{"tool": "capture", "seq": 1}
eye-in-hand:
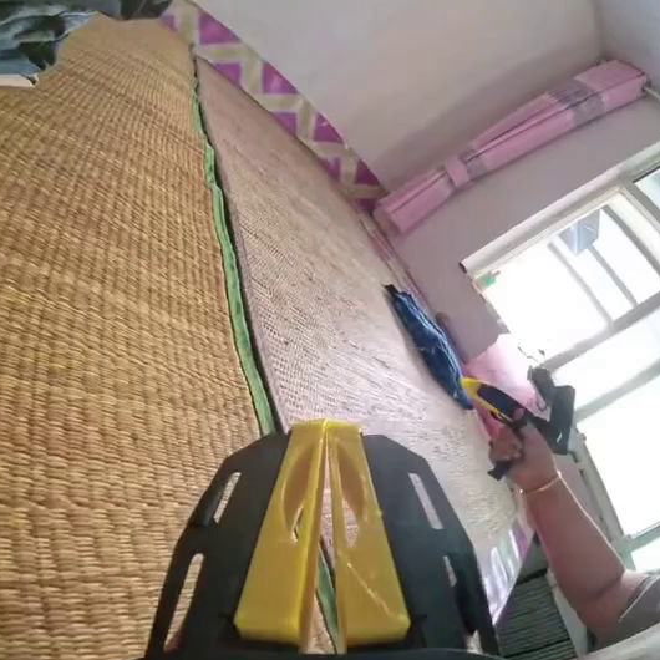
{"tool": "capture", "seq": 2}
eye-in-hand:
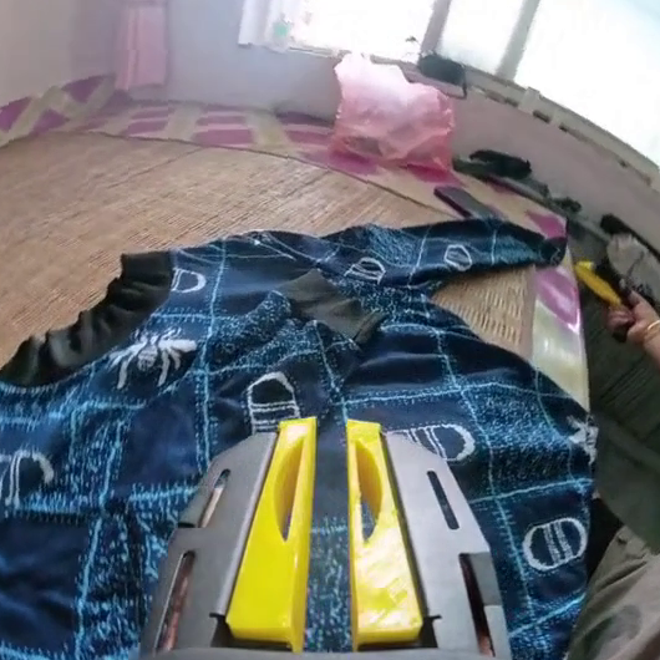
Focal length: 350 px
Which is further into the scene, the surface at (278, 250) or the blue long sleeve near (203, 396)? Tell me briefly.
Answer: Farther: the surface at (278, 250)
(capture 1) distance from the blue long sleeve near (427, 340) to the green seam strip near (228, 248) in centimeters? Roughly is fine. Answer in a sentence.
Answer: My estimate is 77 cm.
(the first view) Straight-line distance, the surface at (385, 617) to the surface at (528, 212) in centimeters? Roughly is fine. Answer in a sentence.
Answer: I get 260 cm.
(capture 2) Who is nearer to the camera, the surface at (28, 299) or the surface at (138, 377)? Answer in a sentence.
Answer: That's the surface at (138, 377).
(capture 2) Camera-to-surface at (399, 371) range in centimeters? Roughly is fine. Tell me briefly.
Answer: Around 40 cm.
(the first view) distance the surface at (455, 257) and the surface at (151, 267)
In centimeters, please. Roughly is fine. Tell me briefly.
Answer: ~233 cm
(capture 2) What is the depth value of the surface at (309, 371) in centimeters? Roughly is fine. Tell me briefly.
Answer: 37 cm, roughly.
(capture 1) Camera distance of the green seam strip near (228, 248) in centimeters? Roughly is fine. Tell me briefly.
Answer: Around 41 cm.
